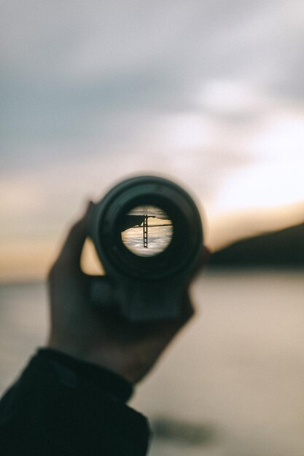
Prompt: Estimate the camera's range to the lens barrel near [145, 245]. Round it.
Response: About 55 centimetres.

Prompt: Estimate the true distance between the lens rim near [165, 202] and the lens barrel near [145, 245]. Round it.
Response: About 4 centimetres.

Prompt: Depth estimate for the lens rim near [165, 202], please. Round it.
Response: About 53 centimetres.

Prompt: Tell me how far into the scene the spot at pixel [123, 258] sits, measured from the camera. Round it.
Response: About 52 centimetres.

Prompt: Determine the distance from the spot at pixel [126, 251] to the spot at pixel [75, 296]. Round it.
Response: About 5 centimetres.

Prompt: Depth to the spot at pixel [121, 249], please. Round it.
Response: About 53 centimetres.

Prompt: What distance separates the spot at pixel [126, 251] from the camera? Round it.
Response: About 53 centimetres.

